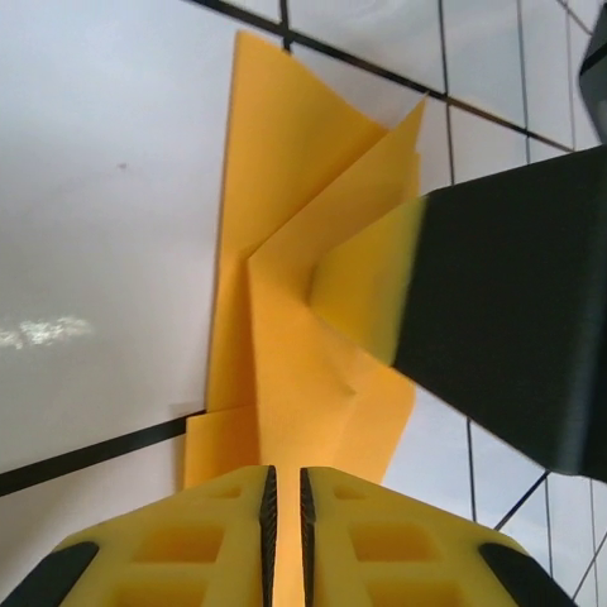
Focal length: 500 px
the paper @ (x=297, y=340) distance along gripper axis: 5.3 centimetres
